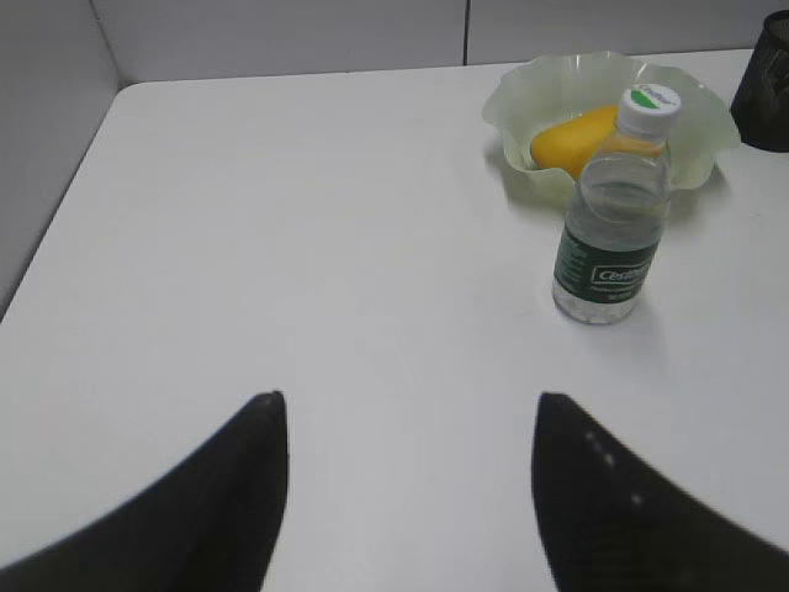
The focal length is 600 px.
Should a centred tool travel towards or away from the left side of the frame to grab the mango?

away from

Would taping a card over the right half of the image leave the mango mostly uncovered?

no

